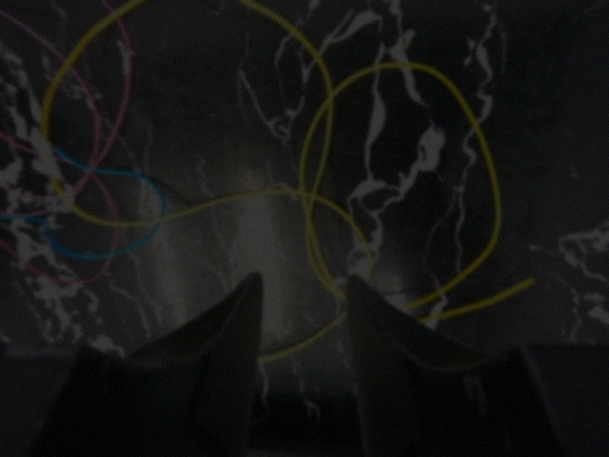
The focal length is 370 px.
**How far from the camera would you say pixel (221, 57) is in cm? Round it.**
approx. 18 centimetres

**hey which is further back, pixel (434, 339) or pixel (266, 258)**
pixel (266, 258)

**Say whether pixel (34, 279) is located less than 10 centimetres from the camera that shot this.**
no

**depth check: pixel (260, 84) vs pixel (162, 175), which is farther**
pixel (162, 175)

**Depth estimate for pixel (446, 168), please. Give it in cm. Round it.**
approx. 18 centimetres

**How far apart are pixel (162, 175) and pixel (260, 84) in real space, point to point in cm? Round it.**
approx. 8 centimetres

